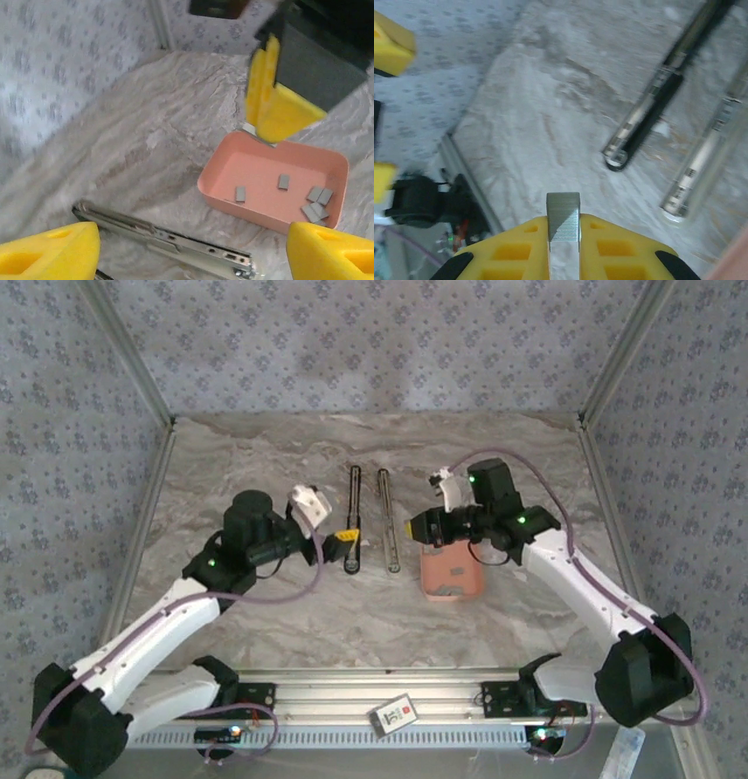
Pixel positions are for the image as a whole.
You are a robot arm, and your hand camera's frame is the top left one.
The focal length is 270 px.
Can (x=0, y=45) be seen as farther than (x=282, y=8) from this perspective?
Yes

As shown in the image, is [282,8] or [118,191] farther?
[118,191]

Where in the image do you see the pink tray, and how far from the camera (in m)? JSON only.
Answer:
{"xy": [262, 170], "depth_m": 0.429}

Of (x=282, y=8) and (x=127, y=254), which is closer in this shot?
(x=282, y=8)

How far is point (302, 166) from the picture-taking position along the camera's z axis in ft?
1.364

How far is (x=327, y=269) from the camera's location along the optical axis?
0.220 feet

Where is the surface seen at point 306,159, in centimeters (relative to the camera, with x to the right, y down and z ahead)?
(17.8, 2.9, 40.5)

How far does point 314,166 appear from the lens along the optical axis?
1.327 ft

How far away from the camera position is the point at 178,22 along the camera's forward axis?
32.54 inches

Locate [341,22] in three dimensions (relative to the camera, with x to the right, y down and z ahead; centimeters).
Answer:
(9.0, -6.8, 15.5)

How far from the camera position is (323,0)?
0.155 m

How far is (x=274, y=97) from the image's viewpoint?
156 mm

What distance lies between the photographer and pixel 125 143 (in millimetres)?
547

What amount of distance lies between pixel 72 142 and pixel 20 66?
18.1 cm

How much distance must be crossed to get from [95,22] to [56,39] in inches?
4.68

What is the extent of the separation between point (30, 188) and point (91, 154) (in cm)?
12.3

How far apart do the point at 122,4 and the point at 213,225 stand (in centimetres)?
63.1

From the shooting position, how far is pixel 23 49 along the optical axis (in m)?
0.534
